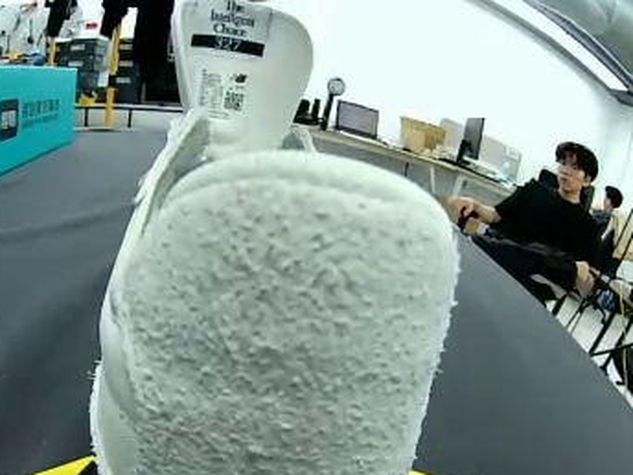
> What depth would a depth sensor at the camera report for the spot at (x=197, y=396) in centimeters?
5.6 cm
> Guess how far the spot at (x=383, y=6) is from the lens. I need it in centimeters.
293.2 cm
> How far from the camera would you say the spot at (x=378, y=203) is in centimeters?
5.8 cm
